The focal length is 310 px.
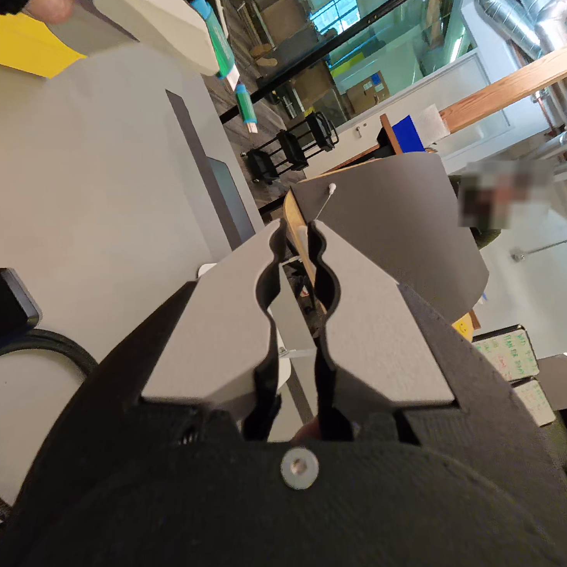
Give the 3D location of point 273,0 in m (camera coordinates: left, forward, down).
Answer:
(0.143, 4.020, -4.039)

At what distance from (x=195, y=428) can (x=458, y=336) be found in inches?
2.53

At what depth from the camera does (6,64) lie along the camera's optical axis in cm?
30.5

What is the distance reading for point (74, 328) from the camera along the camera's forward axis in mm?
294

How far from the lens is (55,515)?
0.053 meters

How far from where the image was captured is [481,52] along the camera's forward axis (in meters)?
3.124

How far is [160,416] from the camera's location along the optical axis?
0.065 meters

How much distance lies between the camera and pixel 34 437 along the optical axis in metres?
0.248

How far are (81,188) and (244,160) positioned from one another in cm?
245.7

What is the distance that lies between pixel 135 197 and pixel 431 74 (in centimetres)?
422.1

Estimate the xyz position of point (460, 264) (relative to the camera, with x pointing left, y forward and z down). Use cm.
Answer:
(-31.4, 53.4, -3.9)

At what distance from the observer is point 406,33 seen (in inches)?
144.02

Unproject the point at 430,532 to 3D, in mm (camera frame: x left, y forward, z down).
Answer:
(-21, 46, 34)

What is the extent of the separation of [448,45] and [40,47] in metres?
4.885

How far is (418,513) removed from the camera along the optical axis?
48 millimetres

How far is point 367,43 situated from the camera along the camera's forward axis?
3715 millimetres

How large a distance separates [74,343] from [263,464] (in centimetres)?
28.8

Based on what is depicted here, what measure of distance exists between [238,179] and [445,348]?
2.273 ft
